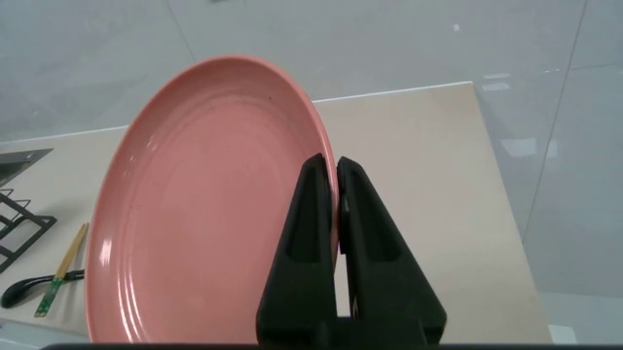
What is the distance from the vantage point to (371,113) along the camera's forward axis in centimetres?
58.7

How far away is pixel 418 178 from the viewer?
43.5 centimetres

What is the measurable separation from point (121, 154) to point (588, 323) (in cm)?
122.9

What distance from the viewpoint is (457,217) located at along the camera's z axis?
37.3cm

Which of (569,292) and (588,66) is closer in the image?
(588,66)

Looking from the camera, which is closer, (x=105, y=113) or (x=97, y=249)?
(x=97, y=249)

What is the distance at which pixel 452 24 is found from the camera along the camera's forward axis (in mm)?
590

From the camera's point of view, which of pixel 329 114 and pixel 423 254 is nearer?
pixel 423 254

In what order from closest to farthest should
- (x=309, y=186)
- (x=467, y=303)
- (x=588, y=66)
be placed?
(x=309, y=186) < (x=467, y=303) < (x=588, y=66)

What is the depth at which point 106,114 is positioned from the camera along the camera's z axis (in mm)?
1043

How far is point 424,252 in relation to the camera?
35.0 cm

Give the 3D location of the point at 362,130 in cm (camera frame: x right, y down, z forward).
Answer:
(9.4, -7.7, 55.4)

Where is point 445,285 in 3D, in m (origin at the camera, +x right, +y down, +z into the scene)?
(0.137, 0.111, 0.317)

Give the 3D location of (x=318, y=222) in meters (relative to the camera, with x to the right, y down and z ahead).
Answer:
(0.003, 0.013, 0.089)

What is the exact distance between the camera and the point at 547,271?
97.6 cm

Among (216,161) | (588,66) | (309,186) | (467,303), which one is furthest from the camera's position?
(588,66)

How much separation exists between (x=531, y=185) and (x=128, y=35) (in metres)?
1.081

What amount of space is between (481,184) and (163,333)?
1.259 feet

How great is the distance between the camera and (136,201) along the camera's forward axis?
19.4 centimetres

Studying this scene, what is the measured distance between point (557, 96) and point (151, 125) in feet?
2.448

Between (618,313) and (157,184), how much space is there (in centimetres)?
124.9

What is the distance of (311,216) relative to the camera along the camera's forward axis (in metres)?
0.093

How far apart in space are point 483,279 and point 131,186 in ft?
1.042
